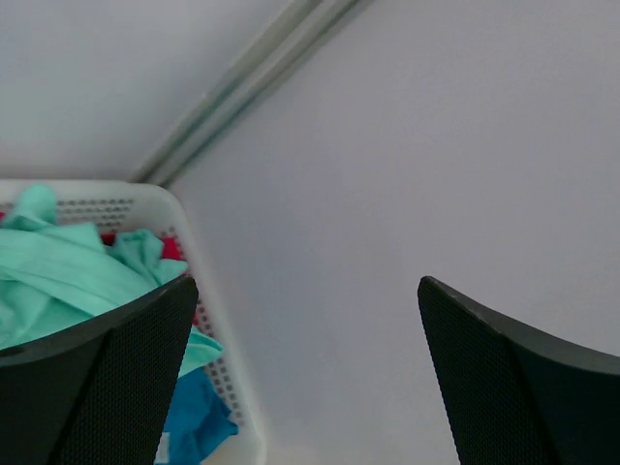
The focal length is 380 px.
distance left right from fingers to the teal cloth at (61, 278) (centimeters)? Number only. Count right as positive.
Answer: -21.6
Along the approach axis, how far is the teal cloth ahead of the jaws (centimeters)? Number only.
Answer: 9.7
